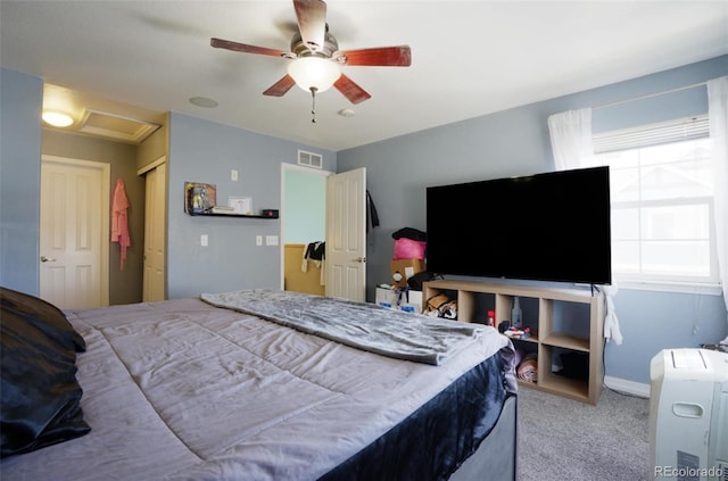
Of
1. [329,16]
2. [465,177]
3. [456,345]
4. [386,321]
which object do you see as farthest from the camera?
[465,177]

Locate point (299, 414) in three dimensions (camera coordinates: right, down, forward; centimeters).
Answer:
(-15, 40, 75)

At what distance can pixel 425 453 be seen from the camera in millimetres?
892

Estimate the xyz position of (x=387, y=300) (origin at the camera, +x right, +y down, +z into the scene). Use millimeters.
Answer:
(263, 680, 3686)

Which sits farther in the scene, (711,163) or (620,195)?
(620,195)

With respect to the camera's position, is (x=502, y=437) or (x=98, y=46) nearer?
(x=502, y=437)

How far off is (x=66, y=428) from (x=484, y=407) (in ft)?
3.80

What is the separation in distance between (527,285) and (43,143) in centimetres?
543

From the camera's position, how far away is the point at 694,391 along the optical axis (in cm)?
130

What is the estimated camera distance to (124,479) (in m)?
0.52

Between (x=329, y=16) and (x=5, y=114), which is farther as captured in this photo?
(x=5, y=114)

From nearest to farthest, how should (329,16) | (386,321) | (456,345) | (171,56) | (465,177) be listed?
(456,345)
(386,321)
(329,16)
(171,56)
(465,177)

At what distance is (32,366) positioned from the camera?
0.67 metres

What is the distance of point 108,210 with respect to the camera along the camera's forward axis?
418 centimetres

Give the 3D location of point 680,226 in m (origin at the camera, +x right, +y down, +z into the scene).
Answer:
(2.35, -0.10, 2.42)

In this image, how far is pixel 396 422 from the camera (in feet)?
2.59

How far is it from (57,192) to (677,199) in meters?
6.17

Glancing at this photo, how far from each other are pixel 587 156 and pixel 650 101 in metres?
0.55

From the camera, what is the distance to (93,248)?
13.5 ft

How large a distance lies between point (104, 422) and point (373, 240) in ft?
12.2

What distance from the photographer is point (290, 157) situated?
13.9 ft

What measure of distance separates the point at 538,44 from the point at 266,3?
1.73m

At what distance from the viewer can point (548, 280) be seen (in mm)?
2646
